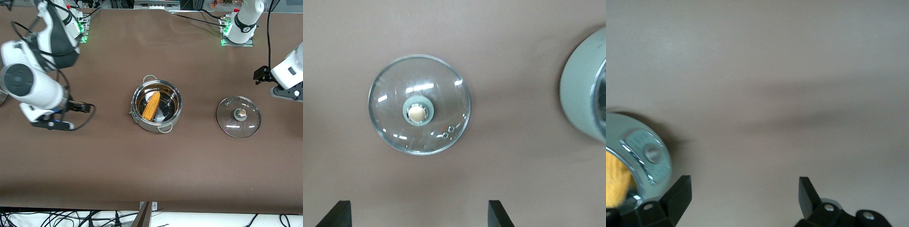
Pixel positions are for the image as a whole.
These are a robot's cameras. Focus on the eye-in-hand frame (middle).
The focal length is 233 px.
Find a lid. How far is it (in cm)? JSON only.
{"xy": [391, 103], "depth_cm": 55.0}
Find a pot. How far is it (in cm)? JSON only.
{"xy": [583, 97], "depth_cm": 42.5}
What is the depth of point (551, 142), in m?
0.56
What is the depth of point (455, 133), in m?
0.56
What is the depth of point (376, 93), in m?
0.54
